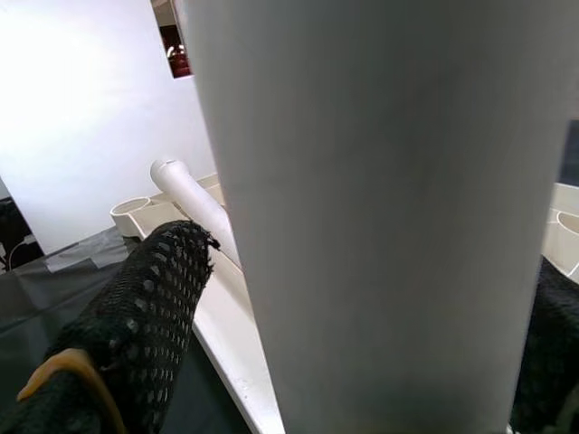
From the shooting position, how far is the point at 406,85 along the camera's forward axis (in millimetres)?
43

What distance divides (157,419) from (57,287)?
435 millimetres

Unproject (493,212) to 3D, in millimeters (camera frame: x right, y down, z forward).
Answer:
(26, 0, 47)

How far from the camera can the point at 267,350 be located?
7.1cm

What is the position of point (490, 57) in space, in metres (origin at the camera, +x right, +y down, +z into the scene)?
(0.022, -0.017, 0.039)

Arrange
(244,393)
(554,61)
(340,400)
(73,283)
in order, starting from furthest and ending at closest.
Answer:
(73,283)
(244,393)
(340,400)
(554,61)

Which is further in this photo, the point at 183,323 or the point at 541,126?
the point at 183,323

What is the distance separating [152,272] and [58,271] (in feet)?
1.540

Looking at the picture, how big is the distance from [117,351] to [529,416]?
70mm

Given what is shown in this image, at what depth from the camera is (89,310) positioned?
2.39 inches

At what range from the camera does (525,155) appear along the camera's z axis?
4.4cm

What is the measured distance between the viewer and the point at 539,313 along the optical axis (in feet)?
0.200

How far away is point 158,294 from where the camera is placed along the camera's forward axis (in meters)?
0.069

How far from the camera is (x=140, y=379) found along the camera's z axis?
0.060m

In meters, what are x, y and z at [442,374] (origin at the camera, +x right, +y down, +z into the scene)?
(0.023, 0.025, 0.055)

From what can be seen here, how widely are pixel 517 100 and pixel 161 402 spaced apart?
0.072 meters

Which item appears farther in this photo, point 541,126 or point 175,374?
point 175,374

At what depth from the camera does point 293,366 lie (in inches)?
2.56

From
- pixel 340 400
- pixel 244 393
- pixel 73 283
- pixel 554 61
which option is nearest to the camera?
pixel 554 61

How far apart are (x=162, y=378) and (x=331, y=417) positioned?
1.23 inches

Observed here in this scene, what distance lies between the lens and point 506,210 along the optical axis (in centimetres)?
4.7

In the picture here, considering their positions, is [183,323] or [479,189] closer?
[479,189]
